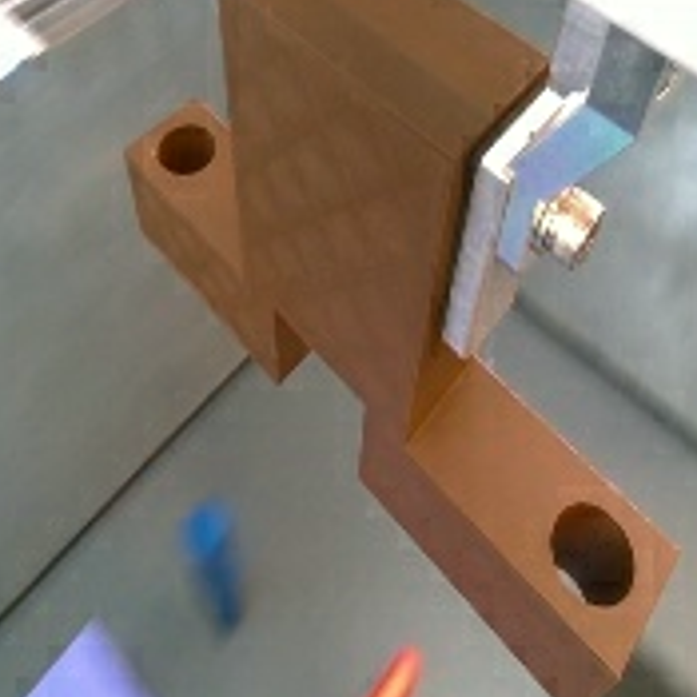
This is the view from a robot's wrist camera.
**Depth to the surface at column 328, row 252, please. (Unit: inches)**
Approximately 5.9 in

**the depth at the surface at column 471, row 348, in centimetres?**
Approximately 14.3 cm

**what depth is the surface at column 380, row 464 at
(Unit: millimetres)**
Approximately 183 mm

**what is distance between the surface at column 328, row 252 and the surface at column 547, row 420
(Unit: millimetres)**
Approximately 352 mm

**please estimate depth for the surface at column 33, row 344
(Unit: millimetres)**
Approximately 387 mm

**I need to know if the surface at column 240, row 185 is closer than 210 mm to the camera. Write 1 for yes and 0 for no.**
1

